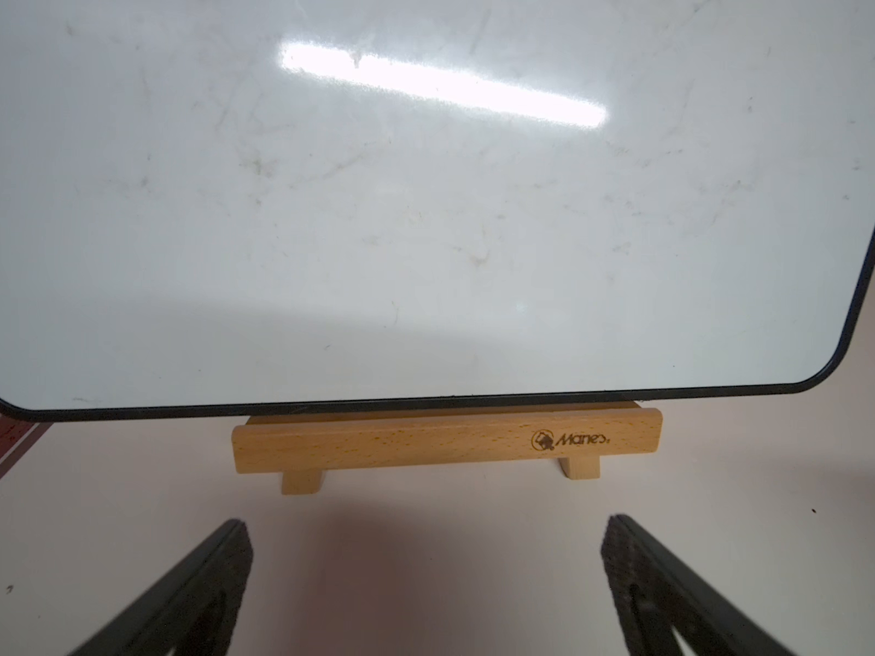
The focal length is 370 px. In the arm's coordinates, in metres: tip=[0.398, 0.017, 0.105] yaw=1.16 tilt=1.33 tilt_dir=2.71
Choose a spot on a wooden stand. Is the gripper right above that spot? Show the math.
Wooden stand: pixel (447, 439)
Where the gripper would land: (415, 631)
Offset right in the picture ~ 0.012 m
Offset up in the picture ~ 0.053 m
Picture right, in the arm's axes = (cos(yaw), sin(yaw)) = (cos(1.16), sin(1.16)) = (0.399, 0.917)
Picture up, in the arm's axes = (-sin(yaw), cos(yaw)) = (-0.917, 0.399)
Move = offset right * picture right + offset up * picture up = 0.012 * (0.399, 0.917) + 0.053 * (-0.917, 0.399) = (-0.044, 0.032) m
Target = tip + move = (0.398, 0.017) + (-0.044, 0.032) = (0.354, 0.049) m
Distance to move = sqrt((-0.044)**2 + 0.032**2) = 0.054 m
Lined up (within 0.02 m)? 0.054 >= 0.02, so no
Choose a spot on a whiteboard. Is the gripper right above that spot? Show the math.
Whiteboard: pixel (416, 199)
Where the gripper would land: (415, 631)
Offset right in the picture ~ -0.006 m
Offset up in the picture ~ 0.109 m
Picture right, in the arm's axes = (cos(yaw), sin(yaw)) = (cos(1.16), sin(1.16)) = (0.399, 0.917)
Picture up, in the arm's axes = (-sin(yaw), cos(yaw)) = (-0.917, 0.399)
Move = offset right * picture right + offset up * picture up = -0.006 * (0.399, 0.917) + 0.109 * (-0.917, 0.399) = (-0.102, 0.038) m
Target = tip + move = (0.398, 0.017) + (-0.102, 0.038) = (0.296, 0.055) m
Distance to move = sqrt((-0.102)**2 + 0.038**2) = 0.109 m
Lined up (within 0.02 m)? 0.109 >= 0.02, so no
